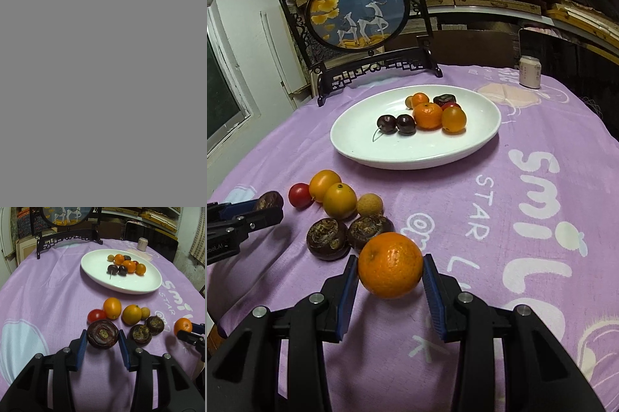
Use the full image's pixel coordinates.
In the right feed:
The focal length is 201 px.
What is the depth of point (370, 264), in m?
0.105
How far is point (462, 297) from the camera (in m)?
0.074
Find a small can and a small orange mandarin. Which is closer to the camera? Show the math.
Small can: at (529, 72), depth ≈ 33.6 cm
Small orange mandarin: at (390, 264), depth ≈ 10.2 cm
Compare the depths: 10.2 < 33.6
Closer: small orange mandarin
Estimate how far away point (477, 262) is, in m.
0.149
